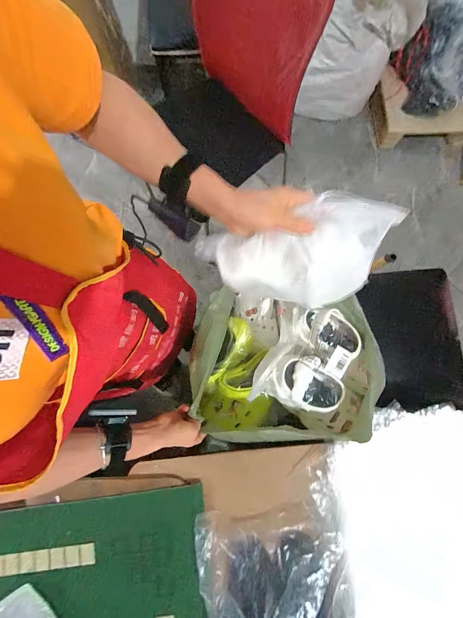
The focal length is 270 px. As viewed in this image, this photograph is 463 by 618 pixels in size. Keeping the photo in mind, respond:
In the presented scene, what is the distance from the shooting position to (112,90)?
0.290 m

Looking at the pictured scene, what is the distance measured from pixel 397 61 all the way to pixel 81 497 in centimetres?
217.3

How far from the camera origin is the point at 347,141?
1.530 metres

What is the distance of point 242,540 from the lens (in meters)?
0.513

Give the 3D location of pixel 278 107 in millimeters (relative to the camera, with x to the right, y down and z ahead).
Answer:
(186, -759, 1035)

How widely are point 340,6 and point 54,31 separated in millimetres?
1475

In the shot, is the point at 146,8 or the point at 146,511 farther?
the point at 146,8

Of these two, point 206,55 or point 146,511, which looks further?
point 206,55

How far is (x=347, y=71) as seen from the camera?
1272 mm

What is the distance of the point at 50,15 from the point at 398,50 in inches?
70.69

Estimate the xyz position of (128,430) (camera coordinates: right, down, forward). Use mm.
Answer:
(-158, 191, 414)

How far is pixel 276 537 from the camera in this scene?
0.515 meters

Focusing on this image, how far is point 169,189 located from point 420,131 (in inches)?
64.24

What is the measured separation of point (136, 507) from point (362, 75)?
1863mm

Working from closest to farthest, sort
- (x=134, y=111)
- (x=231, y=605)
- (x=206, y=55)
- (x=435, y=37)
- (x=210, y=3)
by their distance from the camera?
(x=134, y=111), (x=231, y=605), (x=210, y=3), (x=206, y=55), (x=435, y=37)

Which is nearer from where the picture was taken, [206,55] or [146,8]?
[206,55]

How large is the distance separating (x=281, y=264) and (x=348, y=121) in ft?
5.063

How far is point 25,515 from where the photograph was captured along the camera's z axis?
0.574 meters

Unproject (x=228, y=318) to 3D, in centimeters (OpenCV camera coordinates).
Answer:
(-0.3, 2.4, 61.0)

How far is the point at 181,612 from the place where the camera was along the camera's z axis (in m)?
0.532

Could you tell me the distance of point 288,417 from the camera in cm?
58.3

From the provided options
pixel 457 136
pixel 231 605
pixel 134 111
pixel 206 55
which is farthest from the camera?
pixel 457 136

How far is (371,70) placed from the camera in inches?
48.88
